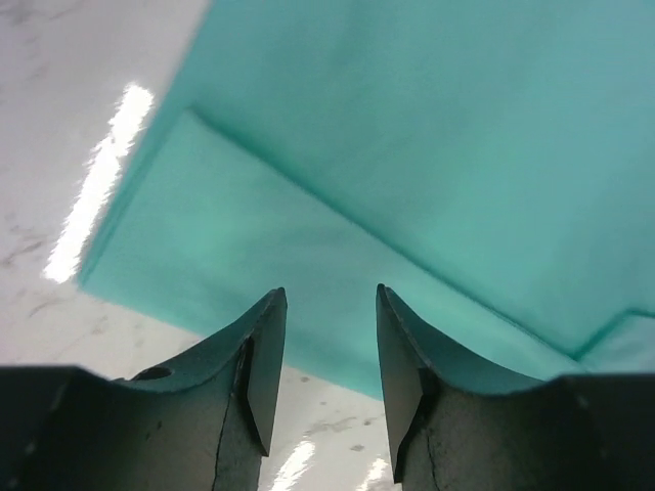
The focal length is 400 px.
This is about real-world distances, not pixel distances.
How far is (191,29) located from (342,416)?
0.270 meters

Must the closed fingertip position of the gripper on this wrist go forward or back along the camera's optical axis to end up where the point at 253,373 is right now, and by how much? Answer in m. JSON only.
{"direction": "back", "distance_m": 0.059}

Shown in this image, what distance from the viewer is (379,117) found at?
0.234 metres

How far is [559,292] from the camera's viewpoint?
0.332 m

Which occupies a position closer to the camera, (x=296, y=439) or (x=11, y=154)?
(x=11, y=154)

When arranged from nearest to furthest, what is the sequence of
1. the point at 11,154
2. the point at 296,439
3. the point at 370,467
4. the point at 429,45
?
the point at 11,154 → the point at 429,45 → the point at 296,439 → the point at 370,467

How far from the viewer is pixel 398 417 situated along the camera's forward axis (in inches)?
4.00

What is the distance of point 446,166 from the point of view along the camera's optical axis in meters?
0.259

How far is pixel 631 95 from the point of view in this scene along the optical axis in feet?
0.944

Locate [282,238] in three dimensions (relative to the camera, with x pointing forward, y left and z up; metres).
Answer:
(0.240, 0.030, 0.005)

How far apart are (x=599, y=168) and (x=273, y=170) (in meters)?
0.248

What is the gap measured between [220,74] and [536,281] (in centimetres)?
27.6

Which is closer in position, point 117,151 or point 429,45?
point 117,151

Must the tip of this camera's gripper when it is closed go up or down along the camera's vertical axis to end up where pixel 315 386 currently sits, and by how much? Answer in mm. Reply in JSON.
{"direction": "down", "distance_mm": 80}

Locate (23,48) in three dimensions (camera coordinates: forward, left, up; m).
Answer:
(0.174, 0.136, 0.087)

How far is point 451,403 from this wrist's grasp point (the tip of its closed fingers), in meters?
0.094

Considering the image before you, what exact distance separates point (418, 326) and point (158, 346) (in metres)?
0.187

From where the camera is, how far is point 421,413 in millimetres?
76

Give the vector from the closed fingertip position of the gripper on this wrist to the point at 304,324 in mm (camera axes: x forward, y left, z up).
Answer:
(116, 17, -33)

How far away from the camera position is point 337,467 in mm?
321

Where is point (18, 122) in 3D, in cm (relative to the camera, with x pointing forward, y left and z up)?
(18.2, 14.4, 5.7)

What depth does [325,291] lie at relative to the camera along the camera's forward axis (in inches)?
10.31

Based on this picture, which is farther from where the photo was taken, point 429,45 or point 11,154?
point 429,45

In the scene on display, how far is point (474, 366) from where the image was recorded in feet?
0.266

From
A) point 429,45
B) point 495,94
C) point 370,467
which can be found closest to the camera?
point 429,45

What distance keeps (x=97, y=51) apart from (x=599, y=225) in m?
0.359

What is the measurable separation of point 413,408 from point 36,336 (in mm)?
223
